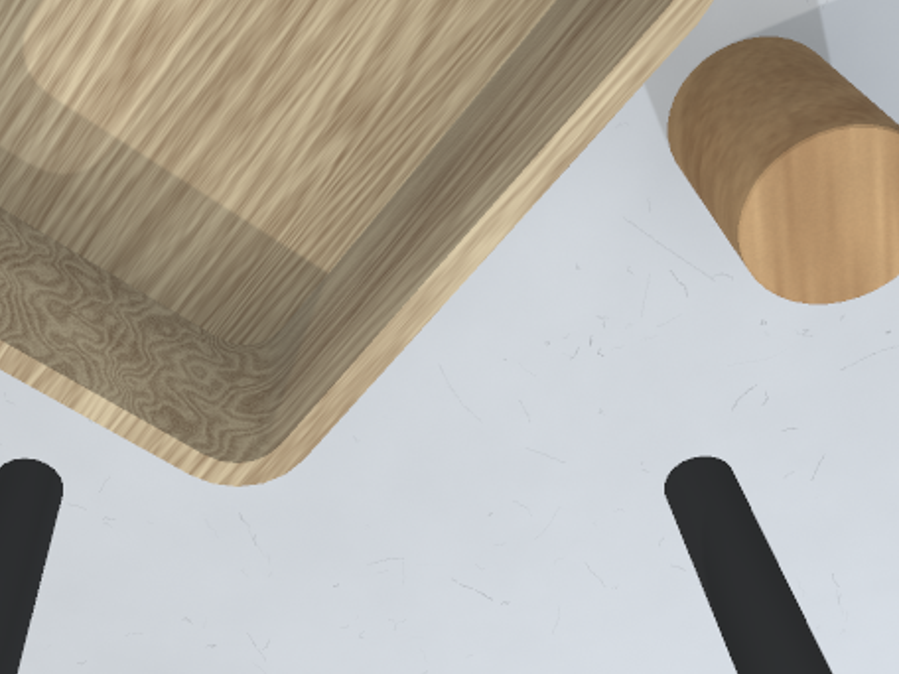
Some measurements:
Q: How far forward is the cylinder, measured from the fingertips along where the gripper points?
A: 9.7cm.
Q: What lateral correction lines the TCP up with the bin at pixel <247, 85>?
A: Left 2.3cm.
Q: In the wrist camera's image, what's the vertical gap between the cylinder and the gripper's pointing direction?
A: Up 0.8cm.
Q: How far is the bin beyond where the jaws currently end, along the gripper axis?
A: 15.7cm.
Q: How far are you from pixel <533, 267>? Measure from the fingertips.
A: 17.6cm.
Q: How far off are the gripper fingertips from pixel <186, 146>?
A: 16.2cm.
